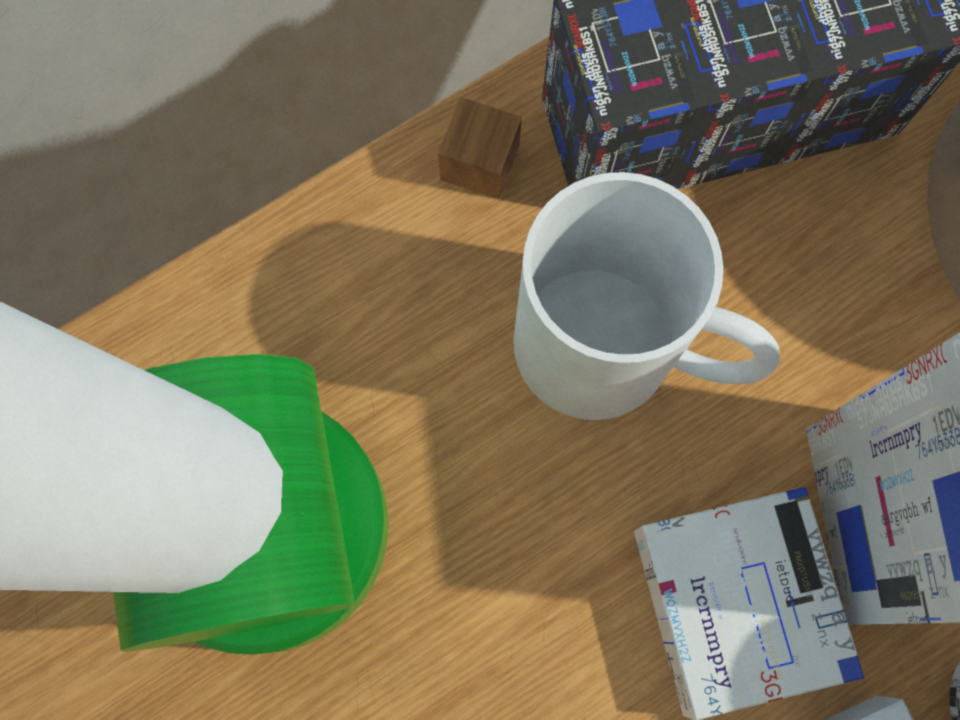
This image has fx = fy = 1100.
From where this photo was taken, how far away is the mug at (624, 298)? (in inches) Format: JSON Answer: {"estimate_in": 20.7}
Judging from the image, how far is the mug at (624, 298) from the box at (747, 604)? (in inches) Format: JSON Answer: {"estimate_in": 6.0}
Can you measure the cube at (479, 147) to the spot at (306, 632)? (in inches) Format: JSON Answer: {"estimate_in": 9.1}
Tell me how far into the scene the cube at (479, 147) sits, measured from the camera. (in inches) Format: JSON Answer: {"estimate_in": 20.3}
